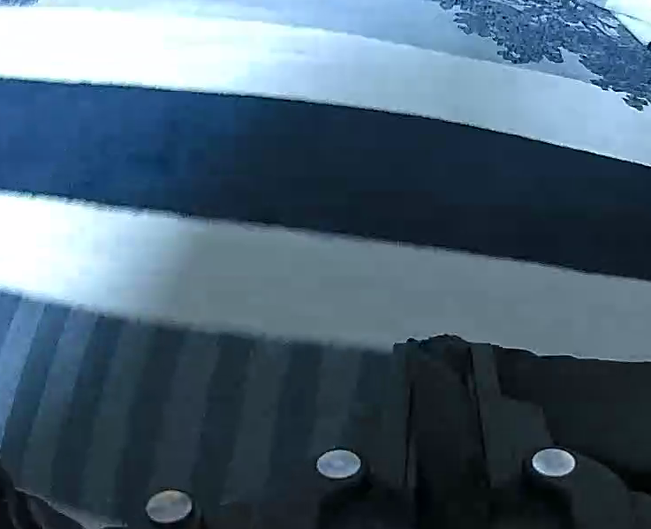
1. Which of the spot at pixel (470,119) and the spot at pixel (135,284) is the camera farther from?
My answer is the spot at pixel (470,119).
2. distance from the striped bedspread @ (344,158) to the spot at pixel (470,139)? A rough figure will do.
3 inches
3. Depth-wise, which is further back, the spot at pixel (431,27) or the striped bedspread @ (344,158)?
The spot at pixel (431,27) is further.
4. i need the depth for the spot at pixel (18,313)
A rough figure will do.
Close to 10 inches.
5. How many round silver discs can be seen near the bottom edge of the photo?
Three
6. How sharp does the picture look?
Rather soft and low in detail
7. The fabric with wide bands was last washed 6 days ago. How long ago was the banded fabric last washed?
6 days ago
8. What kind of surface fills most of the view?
It looks like a fabric surface with wide pale and dark blue bands.
